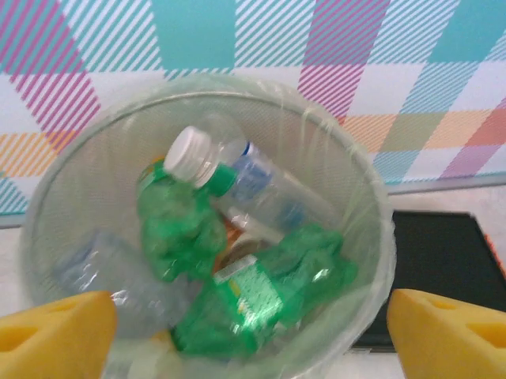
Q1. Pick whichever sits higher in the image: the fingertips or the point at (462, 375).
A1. The fingertips are higher in the image.

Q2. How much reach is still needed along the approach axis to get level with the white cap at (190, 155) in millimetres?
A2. Only counting the approach direction, the white cap at (190, 155) is forward of the fingertip plane by 157 mm.

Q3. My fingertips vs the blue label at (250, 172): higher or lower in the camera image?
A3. In the camera image, the fingertips appear lower than the blue label at (250, 172).

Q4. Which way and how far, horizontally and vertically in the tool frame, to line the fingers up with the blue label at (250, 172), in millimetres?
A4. To center the blue label at (250, 172) on the tool axis, the gripper moves 1 mm right and 27 mm down.

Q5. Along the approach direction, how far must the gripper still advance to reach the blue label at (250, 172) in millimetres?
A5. Along the gripper's pointing direction, the blue label at (250, 172) lies ahead of the fingertips by 170 mm.

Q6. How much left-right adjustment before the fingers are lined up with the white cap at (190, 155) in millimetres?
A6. Laterally, the white cap at (190, 155) lies away from the gripper tips by 45 mm left.

